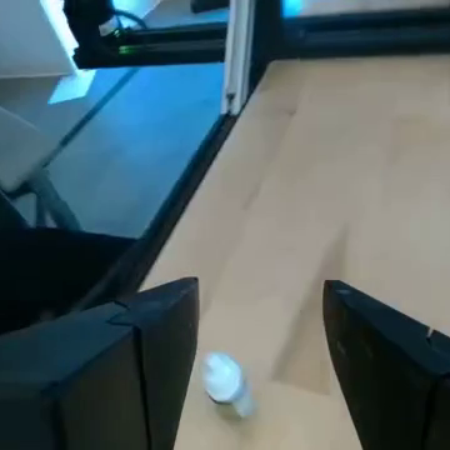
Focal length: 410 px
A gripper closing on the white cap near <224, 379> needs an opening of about 0.017 metres.
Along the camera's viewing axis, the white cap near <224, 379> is 0.173 metres out.
